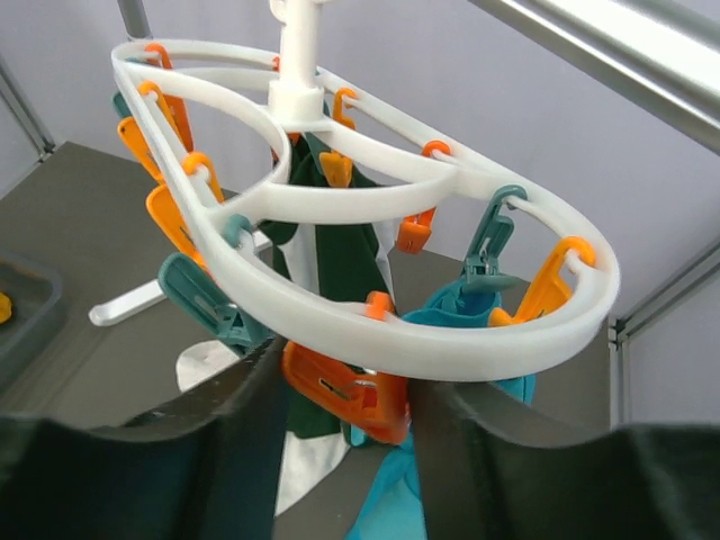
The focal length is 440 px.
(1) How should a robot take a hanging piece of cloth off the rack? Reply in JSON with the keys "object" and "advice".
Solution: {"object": "hanging cloth", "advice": "Squeeze the clip open before pulling the cloth away, and support the cloth so it does not drop."}
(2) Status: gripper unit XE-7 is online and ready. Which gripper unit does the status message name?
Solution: XE-7
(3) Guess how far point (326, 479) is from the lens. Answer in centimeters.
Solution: 58.0 cm
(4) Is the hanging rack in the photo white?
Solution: Yes, the hanging rack is white.
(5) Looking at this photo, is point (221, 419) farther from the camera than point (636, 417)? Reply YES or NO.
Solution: NO
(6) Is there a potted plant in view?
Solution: No, there isn't.
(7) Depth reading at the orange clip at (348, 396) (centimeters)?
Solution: 12.9 cm
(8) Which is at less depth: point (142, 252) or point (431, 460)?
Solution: Point (431, 460)
